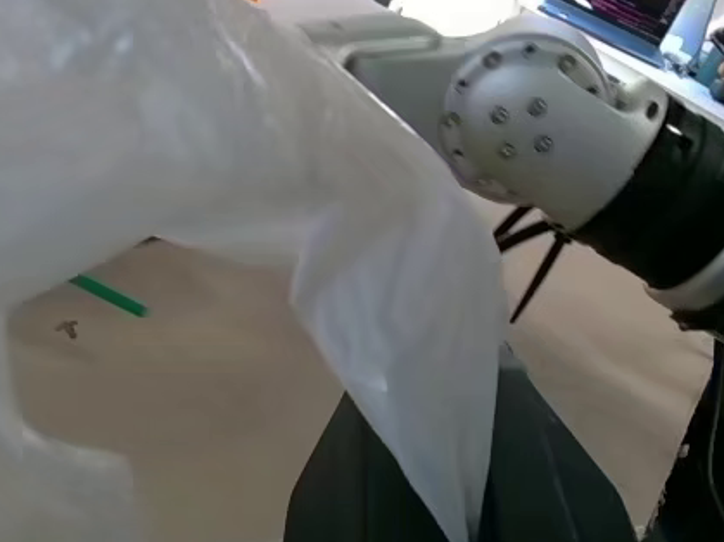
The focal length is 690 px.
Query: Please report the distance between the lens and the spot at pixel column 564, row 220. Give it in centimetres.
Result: Its depth is about 24.5 cm.
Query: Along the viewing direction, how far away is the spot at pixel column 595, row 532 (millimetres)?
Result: It's 61 mm away.
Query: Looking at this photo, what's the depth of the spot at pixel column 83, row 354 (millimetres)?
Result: Close to 203 mm.
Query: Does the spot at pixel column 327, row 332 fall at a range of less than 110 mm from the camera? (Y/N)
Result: Y
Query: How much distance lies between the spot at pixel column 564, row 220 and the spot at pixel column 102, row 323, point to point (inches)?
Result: ~6.3 in
